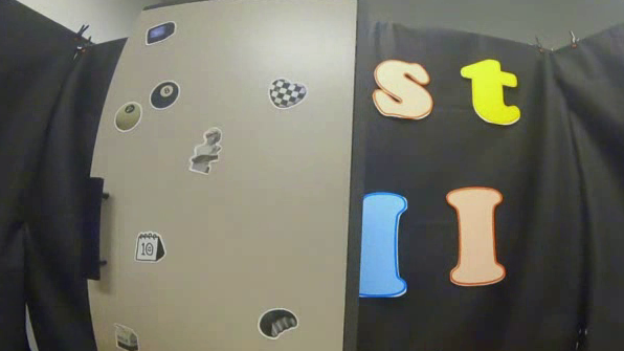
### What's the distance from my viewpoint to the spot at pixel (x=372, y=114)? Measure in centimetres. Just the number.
89.7

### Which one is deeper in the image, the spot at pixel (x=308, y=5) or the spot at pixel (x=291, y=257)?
spot at pixel (x=308, y=5)

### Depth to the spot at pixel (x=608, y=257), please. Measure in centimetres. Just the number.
52.0

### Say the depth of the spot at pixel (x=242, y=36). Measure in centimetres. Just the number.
42.9

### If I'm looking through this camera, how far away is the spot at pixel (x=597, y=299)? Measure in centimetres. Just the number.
50.0

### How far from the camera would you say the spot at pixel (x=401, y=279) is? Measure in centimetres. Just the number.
74.5

